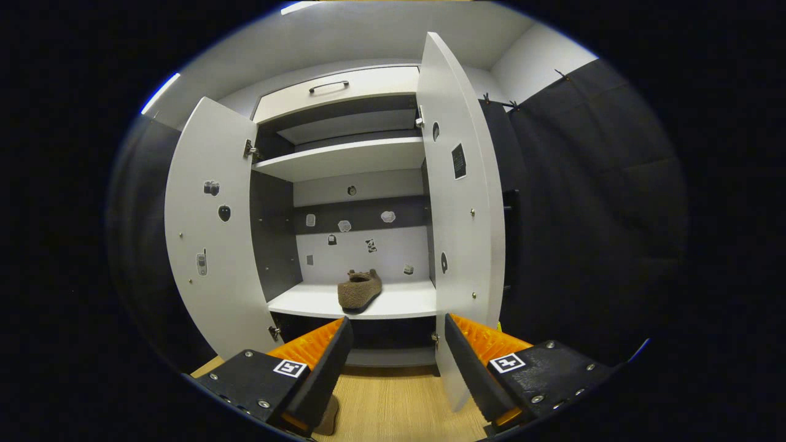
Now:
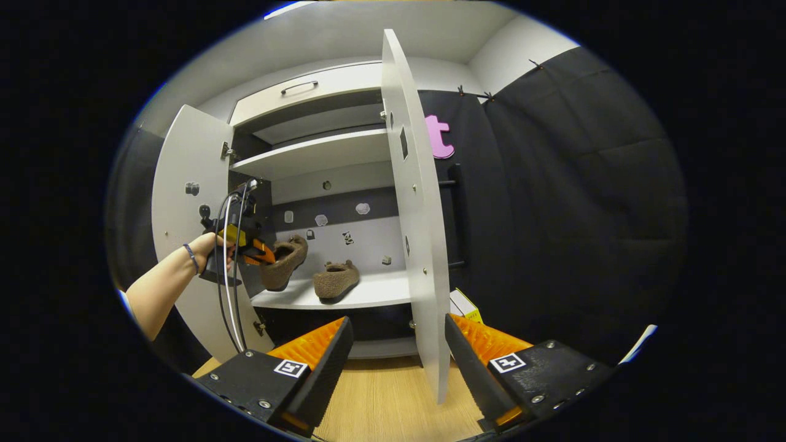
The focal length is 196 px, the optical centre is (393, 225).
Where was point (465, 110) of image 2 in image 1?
[492, 119]
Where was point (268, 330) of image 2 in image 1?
[283, 335]
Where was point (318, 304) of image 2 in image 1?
[340, 314]
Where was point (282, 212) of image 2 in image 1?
[304, 215]
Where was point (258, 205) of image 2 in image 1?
[278, 207]
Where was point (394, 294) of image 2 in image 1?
[418, 306]
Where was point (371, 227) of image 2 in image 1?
[395, 236]
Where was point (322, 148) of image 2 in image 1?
[352, 153]
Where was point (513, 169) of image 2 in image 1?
[536, 181]
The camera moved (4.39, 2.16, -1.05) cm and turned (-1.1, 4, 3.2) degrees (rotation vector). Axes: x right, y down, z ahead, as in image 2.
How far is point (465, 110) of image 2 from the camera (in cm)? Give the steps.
Match in image 1: (492, 119)
Lens distortion: too large to triangulate
Depth ≈ 91.8 cm
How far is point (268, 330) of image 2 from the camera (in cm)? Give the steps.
Match in image 1: (283, 335)
Lens distortion: too large to triangulate
Depth ≈ 47.8 cm
